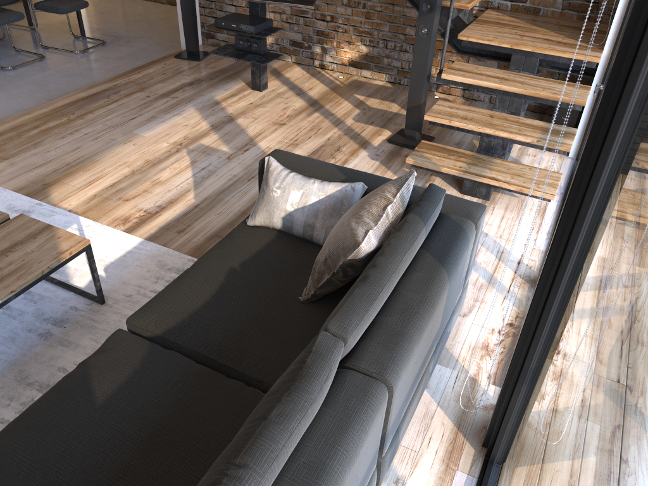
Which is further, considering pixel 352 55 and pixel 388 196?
pixel 352 55

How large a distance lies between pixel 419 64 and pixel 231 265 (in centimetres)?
221

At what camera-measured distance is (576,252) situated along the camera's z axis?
1.28m

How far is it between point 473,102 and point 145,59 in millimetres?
3425

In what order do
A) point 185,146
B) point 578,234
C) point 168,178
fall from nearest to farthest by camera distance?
point 578,234 < point 168,178 < point 185,146

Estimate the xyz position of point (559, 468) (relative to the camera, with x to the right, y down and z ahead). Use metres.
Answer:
(0.23, 0.21, 0.54)

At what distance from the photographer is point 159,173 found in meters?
3.53

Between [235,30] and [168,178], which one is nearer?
[168,178]

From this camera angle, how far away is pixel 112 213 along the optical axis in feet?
10.3

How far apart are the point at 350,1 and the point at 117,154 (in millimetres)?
2439

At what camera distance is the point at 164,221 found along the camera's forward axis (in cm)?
309

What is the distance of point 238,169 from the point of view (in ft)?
11.8

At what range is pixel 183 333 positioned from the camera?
1.91m

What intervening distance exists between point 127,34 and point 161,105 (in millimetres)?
2779

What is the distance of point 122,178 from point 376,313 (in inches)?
93.1

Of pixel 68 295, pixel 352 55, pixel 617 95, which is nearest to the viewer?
pixel 617 95

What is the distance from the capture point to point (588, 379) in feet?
1.79

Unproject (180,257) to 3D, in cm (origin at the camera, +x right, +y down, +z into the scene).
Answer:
(-72, 3, 282)

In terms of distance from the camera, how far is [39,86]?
5.15 meters

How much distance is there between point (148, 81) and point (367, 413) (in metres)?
4.20

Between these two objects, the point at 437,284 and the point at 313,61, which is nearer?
the point at 437,284

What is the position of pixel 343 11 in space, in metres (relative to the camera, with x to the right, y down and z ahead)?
(0.17, -2.08, 4.87)

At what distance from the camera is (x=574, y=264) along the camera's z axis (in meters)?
1.22
